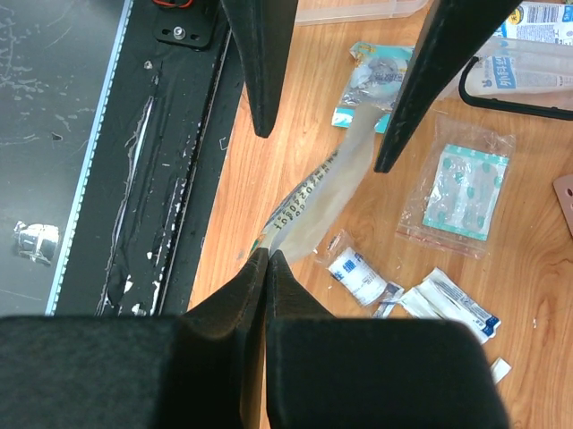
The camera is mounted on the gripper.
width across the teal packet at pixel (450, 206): 8 centimeters.
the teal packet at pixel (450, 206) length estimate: 13 centimeters.
